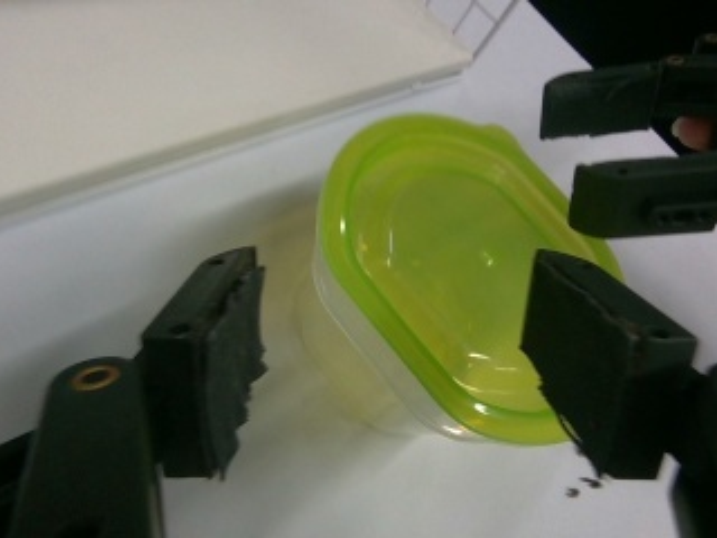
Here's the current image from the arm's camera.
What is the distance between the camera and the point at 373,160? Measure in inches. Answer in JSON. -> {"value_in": 5.5}
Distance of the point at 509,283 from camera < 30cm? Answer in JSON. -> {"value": true}
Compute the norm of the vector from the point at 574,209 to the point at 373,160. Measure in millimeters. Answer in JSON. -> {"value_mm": 65}
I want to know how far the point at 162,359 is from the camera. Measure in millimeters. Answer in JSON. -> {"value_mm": 69}
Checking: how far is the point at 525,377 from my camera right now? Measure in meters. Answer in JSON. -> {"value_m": 0.129}
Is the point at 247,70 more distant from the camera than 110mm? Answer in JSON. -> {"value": true}
